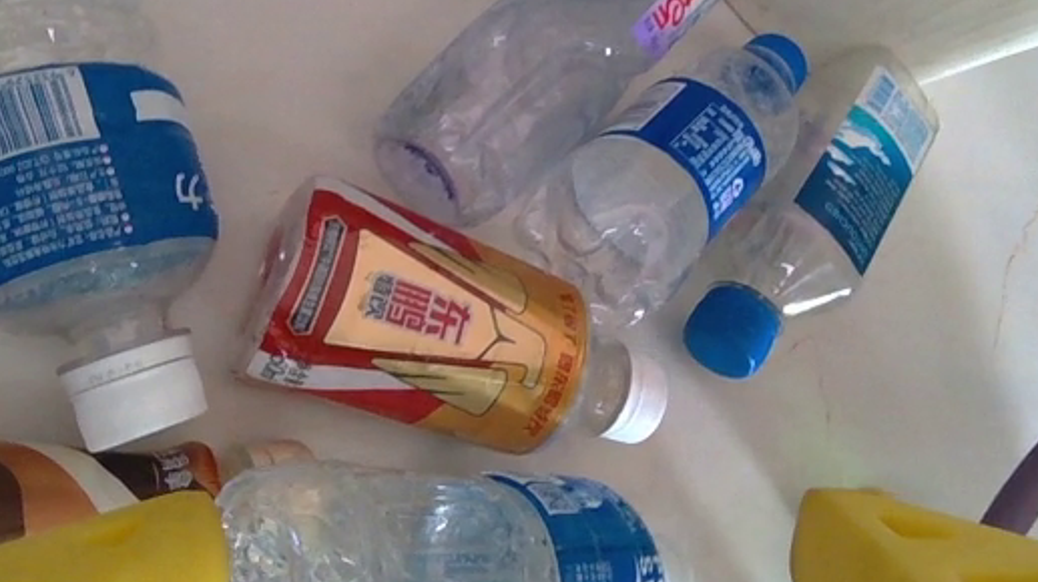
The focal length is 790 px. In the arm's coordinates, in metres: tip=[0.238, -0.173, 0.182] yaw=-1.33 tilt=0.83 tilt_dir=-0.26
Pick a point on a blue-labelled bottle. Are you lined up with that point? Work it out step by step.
Blue-labelled bottle: at (394, 562)
Going straight down, the gripper lands at: (300, 488)
Gap right in the picture ≈ 0.020 m
Gap up in the picture ≈ -0.017 m
Picture right, in the arm's axes = (cos(yaw), sin(yaw)) = (cos(-1.33), sin(-1.33)) = (0.238, -0.971)
Picture up, in the arm's axes = (-sin(yaw), cos(yaw)) = (0.971, 0.238)
Move = gap right · picture right + gap up · picture up = 0.020 · (0.238, -0.971) + (-0.017) · (0.971, 0.238) = (-0.012, -0.023) m
Goal = tip + move = (0.238, -0.173) + (-0.012, -0.023) = (0.226, -0.196) m
Length of the move = √((-0.012)² + (-0.023)²) = 0.026 m
Lined up (within 0.02 m)? 0.026 ≥ 0.02, so no
